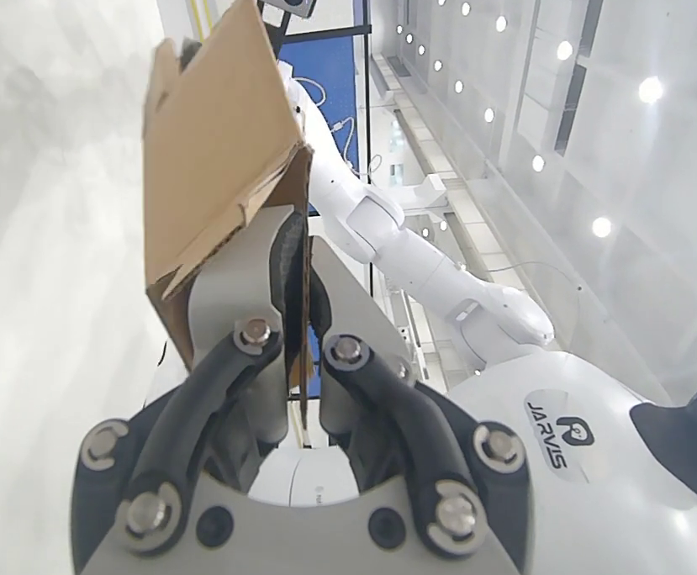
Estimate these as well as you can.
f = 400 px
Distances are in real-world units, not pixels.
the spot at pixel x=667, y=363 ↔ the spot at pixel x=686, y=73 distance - 2554 mm.
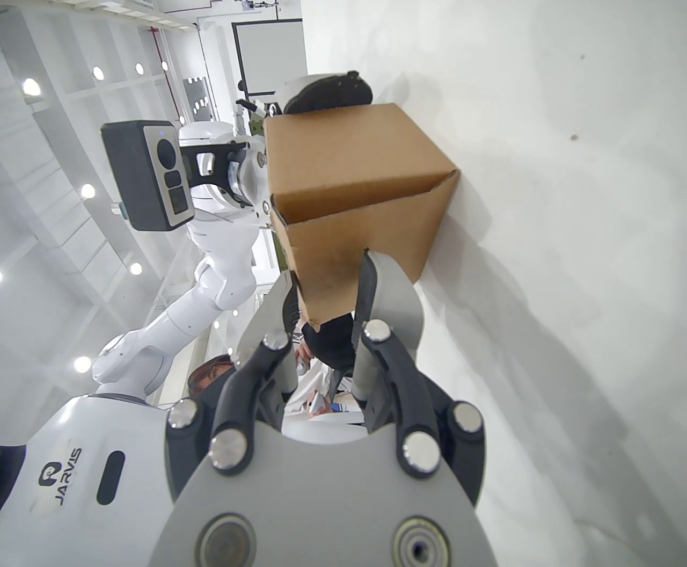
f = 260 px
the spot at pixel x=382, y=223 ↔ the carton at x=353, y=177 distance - 23 mm.
